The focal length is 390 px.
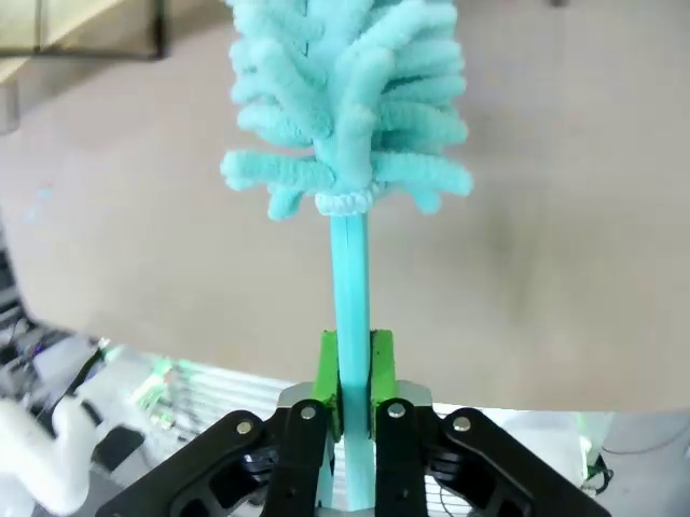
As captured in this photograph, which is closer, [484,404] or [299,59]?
[299,59]

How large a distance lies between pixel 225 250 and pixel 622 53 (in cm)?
45.0

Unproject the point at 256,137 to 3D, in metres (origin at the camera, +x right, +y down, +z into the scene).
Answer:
(-0.087, -0.129, 0.366)

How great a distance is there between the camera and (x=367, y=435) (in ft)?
0.411

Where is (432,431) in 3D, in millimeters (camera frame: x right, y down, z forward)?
(24, 45, 98)

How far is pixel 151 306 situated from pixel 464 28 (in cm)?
50.6

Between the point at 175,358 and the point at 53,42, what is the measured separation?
0.442 meters

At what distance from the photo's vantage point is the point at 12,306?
1593 millimetres

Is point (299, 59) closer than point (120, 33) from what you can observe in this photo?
Yes

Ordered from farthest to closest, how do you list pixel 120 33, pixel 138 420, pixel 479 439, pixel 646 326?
pixel 138 420 > pixel 120 33 > pixel 646 326 > pixel 479 439

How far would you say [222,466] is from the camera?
0.087 meters

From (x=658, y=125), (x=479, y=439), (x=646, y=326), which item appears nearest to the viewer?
(x=479, y=439)

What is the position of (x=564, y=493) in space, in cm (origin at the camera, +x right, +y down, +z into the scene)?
(5.0, 5.1, 6.7)

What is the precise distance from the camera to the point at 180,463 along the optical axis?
0.086m

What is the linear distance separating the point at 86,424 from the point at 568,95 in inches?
34.04

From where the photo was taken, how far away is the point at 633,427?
119.6 centimetres

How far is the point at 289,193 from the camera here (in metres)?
0.111

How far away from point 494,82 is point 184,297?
427 millimetres

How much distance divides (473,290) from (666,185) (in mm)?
216

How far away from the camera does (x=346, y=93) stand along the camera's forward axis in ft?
0.304

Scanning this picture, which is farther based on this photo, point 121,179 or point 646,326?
point 121,179

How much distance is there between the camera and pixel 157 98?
38.3 cm

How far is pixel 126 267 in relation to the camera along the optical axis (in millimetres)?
490
